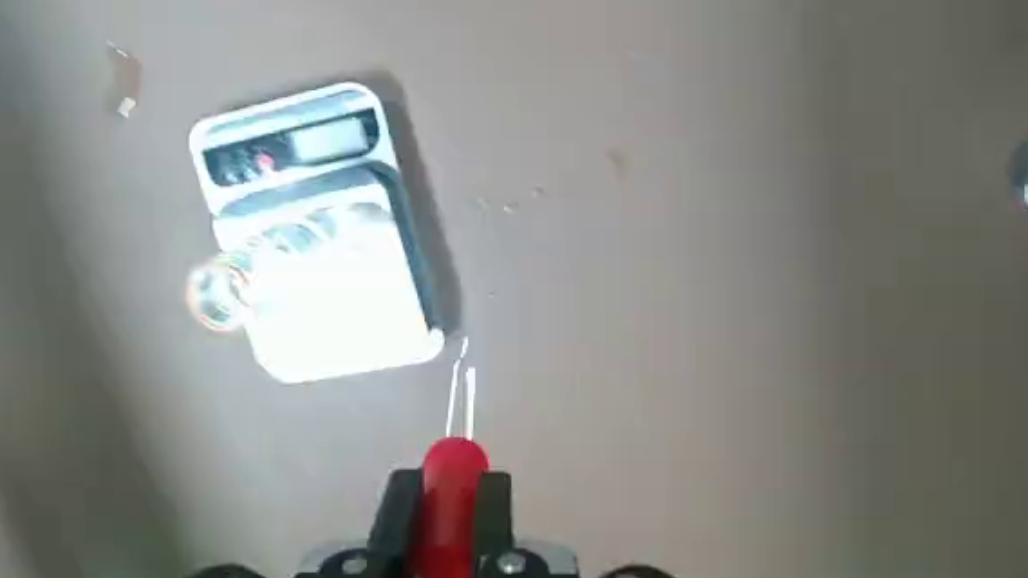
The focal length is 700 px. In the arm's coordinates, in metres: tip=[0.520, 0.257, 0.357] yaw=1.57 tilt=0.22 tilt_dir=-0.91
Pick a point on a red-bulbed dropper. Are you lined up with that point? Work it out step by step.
Red-bulbed dropper: pixel (452, 513)
Going straight down, the gripper lands at: (453, 504)
Offset right in the image ~ 0.003 m
Offset up in the image ~ 0.008 m
Image right, in the arm's axes = (cos(yaw), sin(yaw)) = (cos(1.57), sin(1.57)) = (0.001, 1.000)
Image up, in the arm's axes = (-sin(yaw), cos(yaw)) = (-1.000, 0.001)
Move = offset right * image right + offset up * image up = 0.003 * (0.001, 1.000) + 0.008 * (-1.000, 0.001) = (-0.008, 0.003) m
Goal = tip + move = (0.520, 0.257) + (-0.008, 0.003) = (0.512, 0.260) m
Distance to move = sqrt((-0.008)**2 + 0.003**2) = 0.009 m
Lined up (within 0.02 m)? 0.009 < 0.02, so yes
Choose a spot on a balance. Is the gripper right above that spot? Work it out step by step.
Balance: pixel (335, 311)
Going straight down, the gripper lands at: (453, 504)
Offset right in the image ~ -0.166 m
Offset up in the image ~ -0.070 m (as if seen from straight overhead; perspective puts the point's pixel above the landing spot)
Image right, in the arm's axes = (cos(yaw), sin(yaw)) = (cos(1.57), sin(1.57)) = (0.001, 1.000)
Image up, in the arm's axes = (-sin(yaw), cos(yaw)) = (-1.000, 0.001)
Move = offset right * image right + offset up * image up = -0.166 * (0.001, 1.000) + (-0.070) * (-1.000, 0.001) = (0.070, -0.166) m
Goal = tip + move = (0.520, 0.257) + (0.070, -0.166) = (0.590, 0.091) m
Distance to move = sqrt(0.070**2 + (-0.166)**2) = 0.180 m
Lined up (within 0.02 m)? 0.180 >= 0.02, so no
